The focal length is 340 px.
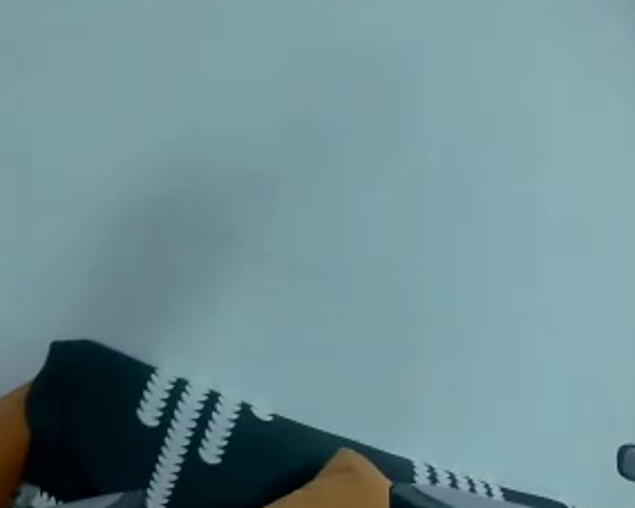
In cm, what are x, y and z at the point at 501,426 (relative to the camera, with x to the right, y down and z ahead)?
(46.4, 39.8, 71.1)

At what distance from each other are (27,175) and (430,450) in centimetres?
102.8

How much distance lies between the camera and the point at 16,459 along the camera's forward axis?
339 millimetres

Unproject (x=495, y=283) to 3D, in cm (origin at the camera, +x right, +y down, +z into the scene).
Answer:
(38.4, 5.1, 69.8)

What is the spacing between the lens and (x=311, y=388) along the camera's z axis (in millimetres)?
622

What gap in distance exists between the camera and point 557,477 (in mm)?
761

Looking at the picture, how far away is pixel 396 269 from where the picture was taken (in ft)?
2.15

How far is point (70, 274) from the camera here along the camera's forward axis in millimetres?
538

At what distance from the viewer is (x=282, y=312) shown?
61.3 cm

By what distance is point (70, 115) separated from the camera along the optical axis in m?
0.54

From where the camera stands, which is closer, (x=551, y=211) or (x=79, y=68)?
(x=79, y=68)

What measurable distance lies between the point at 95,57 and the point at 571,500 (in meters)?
1.71

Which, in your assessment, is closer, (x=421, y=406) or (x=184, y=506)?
(x=184, y=506)

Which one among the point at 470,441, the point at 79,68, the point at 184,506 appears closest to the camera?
the point at 184,506

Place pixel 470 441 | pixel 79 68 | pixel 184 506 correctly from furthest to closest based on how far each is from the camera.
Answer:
pixel 470 441, pixel 79 68, pixel 184 506

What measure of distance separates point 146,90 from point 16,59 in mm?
310

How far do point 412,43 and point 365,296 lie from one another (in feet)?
1.72

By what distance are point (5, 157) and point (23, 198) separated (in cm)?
9.7

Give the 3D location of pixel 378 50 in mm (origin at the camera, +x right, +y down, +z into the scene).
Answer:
(126, -406, 650)

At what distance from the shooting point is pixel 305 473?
1.795ft

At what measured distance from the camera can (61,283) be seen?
0.53m

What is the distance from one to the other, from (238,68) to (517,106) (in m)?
0.59
